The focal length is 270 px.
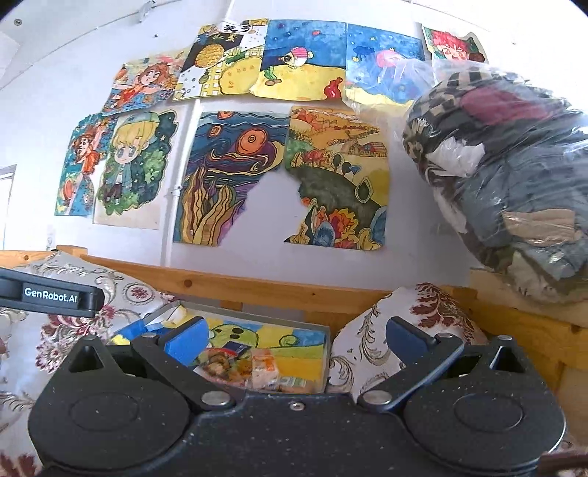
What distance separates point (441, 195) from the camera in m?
0.490

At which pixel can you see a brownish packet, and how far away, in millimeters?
(220, 363), 366 millimeters

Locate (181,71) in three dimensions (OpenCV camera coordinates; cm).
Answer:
(-36.6, -56.9, 67.0)

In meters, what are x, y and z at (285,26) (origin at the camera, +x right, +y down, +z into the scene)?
(-0.040, -0.738, 0.672)

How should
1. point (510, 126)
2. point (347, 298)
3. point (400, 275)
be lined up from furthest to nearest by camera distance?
point (400, 275), point (347, 298), point (510, 126)

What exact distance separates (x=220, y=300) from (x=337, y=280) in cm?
27.8

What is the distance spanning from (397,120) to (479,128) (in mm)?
360

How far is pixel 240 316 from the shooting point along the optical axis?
0.584 m

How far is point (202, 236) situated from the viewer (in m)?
0.666

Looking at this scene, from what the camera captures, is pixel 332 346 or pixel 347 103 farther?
pixel 347 103

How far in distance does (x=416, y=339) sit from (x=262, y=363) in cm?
30.3

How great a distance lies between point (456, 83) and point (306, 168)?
410 mm

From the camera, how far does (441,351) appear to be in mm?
75

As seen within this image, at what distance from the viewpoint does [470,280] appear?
580 millimetres

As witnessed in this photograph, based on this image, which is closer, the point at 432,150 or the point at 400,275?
the point at 432,150

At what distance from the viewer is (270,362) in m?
0.358

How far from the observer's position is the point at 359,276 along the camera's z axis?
65.0cm

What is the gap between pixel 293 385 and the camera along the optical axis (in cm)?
34.2
